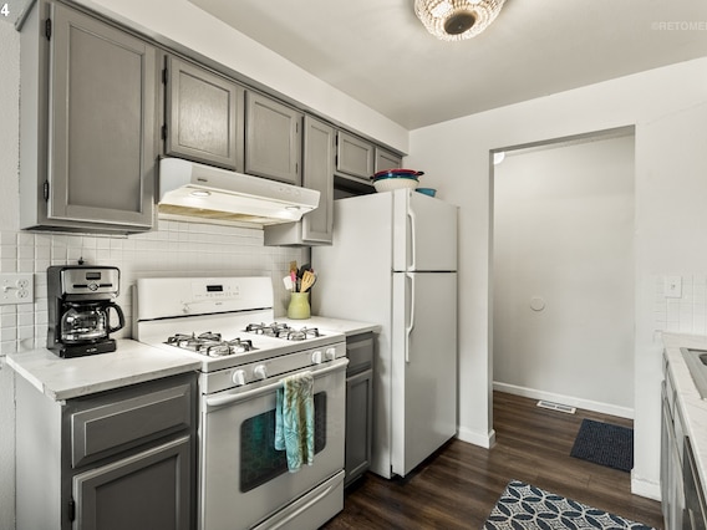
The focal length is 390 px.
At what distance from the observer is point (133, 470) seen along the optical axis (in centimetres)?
126

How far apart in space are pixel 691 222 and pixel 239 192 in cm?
231

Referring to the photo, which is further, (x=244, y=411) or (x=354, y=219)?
(x=354, y=219)

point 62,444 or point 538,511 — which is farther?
point 538,511

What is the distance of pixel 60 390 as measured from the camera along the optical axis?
43.0 inches

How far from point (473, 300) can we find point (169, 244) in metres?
2.03

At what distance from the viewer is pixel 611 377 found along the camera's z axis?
134 inches

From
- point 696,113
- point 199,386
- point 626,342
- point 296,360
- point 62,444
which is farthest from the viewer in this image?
point 626,342

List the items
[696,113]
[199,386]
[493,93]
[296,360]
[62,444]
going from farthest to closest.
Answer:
[493,93]
[696,113]
[296,360]
[199,386]
[62,444]

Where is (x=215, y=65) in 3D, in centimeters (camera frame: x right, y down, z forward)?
(-65, -94, 185)

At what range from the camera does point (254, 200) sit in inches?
75.9

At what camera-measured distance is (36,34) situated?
139 cm

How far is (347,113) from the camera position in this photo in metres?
2.61

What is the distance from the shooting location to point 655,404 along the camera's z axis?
2.19 metres

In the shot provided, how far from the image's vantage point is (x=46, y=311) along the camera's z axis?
161 centimetres

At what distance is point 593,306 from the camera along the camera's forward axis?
351 centimetres

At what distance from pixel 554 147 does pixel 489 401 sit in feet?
7.80

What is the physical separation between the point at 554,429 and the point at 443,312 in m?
1.41

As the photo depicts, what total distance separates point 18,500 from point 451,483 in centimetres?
206

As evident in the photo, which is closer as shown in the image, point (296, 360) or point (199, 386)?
point (199, 386)

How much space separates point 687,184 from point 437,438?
2.06 metres

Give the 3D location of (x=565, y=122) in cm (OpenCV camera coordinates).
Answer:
(136, -91, 253)

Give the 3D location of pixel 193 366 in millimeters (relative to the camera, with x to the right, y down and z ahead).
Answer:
(-580, 368, 1424)
